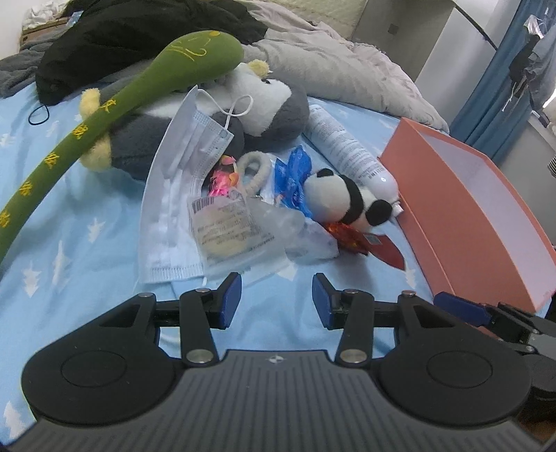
What's the depth to the pink box at (462, 222)? ~25.5 cm.
Is the distance from the camera to the red wrapper at (361, 239) smaller than the distance from the camera to the panda plush at (342, 198)? Yep.
How far does the face mask at (181, 194) lie from the point of view of this shot? ~24.3 cm.
Work out how far the spot at pixel (118, 111) is from the camera's viewpoint. ~19.9 cm.
What's the depth of the spot at pixel (188, 65) in this frame? ~22.7 cm.
Compare the depth of the spot at pixel (424, 29) and the spot at pixel (81, 151). Which is farther? The spot at pixel (424, 29).
